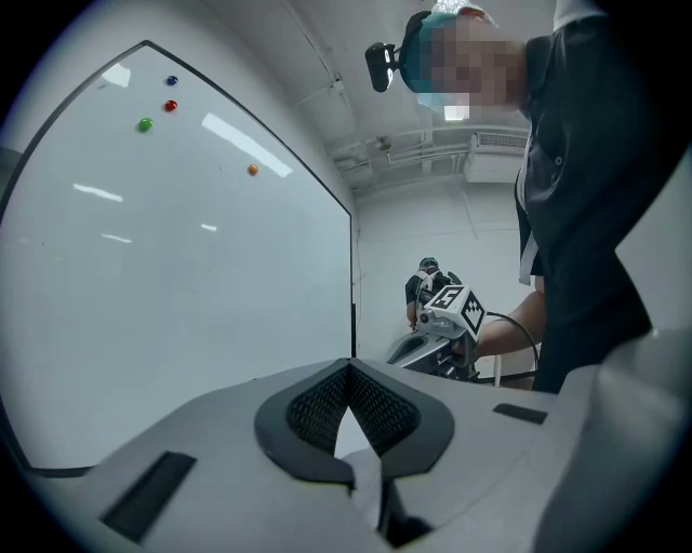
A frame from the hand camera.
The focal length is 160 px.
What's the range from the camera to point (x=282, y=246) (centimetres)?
around 50.9 cm
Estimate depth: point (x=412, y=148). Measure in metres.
around 1.763 m
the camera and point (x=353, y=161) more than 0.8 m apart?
yes
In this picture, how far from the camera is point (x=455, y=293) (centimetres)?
around 24.6 cm
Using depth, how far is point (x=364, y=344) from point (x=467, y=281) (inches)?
around 65.0 in
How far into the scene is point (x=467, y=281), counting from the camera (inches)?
around 73.7 in
